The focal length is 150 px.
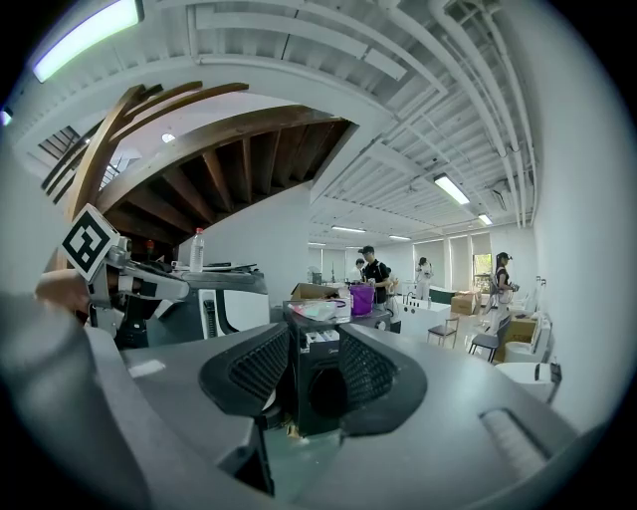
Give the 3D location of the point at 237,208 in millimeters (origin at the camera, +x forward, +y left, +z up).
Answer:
(1767, 1030, 539)

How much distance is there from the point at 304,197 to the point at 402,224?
3545 millimetres

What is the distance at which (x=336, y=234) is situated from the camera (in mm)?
4793

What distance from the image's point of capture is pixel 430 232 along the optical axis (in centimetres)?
436.9

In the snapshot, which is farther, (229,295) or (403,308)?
(403,308)

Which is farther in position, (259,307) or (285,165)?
(285,165)

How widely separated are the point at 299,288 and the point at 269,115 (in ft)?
4.945

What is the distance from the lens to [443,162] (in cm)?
156.6

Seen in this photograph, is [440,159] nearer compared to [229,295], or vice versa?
[229,295]

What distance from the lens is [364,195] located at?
9.618 feet

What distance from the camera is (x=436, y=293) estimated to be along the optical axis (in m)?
4.103

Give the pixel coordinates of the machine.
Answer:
(320,393)

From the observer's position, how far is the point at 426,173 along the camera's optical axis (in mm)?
1658

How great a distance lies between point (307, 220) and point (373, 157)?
124.1 cm

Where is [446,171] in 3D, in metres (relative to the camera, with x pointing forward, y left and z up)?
(1.581, -1.801, 1.103)

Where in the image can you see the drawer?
[320, 340]

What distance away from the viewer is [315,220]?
14.765 feet

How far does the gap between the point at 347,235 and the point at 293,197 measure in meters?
3.109

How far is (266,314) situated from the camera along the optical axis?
77.2 centimetres
